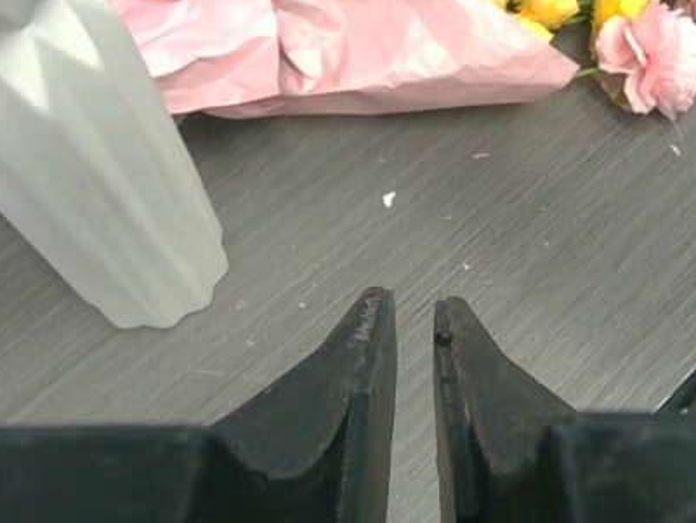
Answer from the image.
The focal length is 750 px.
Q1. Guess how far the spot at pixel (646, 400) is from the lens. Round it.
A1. around 39 cm

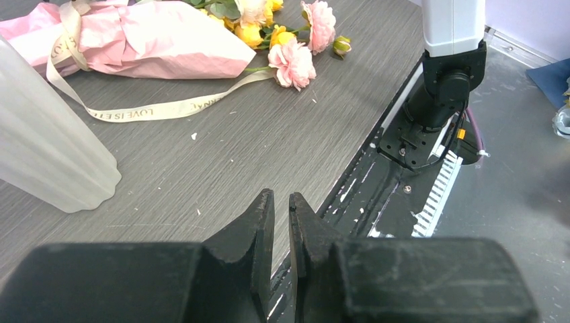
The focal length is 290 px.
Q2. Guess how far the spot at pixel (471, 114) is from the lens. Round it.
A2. around 46 cm

